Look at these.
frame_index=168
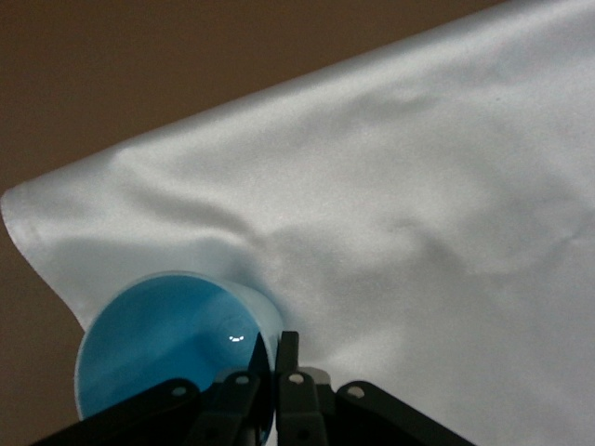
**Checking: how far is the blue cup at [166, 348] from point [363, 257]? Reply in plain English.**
Just about 11.6 centimeters.

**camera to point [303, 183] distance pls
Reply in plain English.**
Roughly 20.4 centimeters.

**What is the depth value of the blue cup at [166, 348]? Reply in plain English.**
About 17.9 centimeters.

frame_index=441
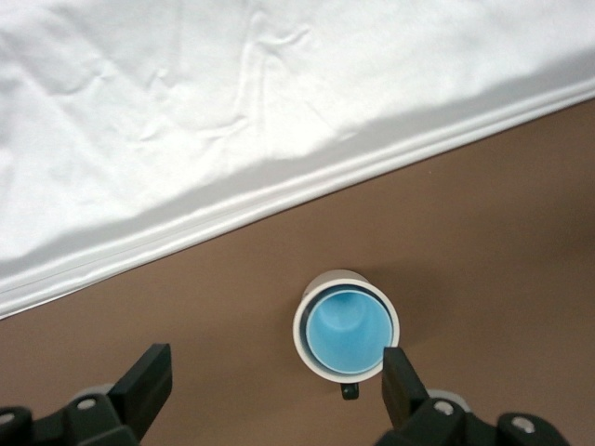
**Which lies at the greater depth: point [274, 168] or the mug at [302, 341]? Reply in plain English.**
That would be point [274, 168].

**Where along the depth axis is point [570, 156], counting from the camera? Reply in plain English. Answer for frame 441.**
Maybe 38.4 centimeters.

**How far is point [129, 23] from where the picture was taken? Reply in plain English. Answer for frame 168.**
Close to 20.3 centimeters.

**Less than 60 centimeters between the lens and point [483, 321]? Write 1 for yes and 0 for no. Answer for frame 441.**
1

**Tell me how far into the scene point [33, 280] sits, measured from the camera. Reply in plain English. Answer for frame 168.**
Somewhere near 21.4 centimeters.

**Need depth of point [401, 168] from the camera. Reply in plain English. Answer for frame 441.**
About 39.5 centimeters.

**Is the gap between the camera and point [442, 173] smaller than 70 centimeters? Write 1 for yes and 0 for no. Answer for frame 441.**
1

